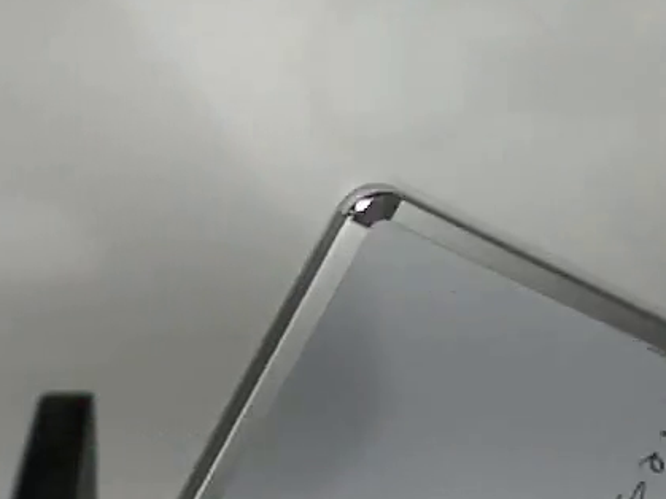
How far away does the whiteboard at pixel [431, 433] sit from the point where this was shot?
0.615m.

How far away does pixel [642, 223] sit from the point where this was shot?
0.613m.

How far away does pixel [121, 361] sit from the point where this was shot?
0.548m.

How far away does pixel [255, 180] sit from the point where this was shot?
0.540m.

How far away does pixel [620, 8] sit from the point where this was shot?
0.571m.

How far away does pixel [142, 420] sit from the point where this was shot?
0.562m.

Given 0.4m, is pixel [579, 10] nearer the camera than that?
No.

